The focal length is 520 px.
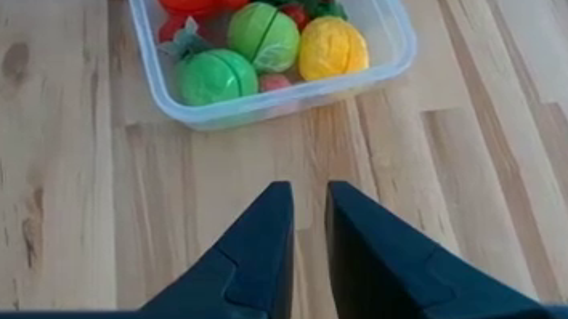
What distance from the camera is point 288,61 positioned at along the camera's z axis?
14.63 inches

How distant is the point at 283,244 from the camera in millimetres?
77

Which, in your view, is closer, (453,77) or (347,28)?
(347,28)

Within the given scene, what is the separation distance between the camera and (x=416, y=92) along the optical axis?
41.7cm

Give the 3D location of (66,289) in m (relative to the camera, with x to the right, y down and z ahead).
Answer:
(-0.138, 0.082, 0.330)

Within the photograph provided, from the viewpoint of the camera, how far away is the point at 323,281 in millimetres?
350

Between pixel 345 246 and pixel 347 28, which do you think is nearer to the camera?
pixel 345 246

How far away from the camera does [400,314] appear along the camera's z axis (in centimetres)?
6.5

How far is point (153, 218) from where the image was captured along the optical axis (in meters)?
0.35

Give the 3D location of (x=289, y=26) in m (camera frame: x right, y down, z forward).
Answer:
(0.004, -0.096, 0.366)

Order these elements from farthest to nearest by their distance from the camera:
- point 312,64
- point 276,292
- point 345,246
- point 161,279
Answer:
point 312,64, point 161,279, point 345,246, point 276,292

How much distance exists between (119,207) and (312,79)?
0.535 ft

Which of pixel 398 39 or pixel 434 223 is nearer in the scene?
pixel 398 39

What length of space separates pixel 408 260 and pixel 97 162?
0.33 meters

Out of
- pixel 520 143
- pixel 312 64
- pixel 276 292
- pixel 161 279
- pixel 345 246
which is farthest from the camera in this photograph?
pixel 520 143

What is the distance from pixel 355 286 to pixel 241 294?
0.088 feet

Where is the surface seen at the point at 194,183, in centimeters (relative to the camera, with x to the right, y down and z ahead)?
(-6.3, 1.7, 36.6)

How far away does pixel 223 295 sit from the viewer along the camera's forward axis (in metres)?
0.06

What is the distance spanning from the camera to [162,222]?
35.3cm

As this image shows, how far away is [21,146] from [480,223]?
332 millimetres

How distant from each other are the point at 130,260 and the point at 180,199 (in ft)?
0.17

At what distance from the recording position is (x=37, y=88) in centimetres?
37.6

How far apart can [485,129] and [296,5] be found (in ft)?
0.58
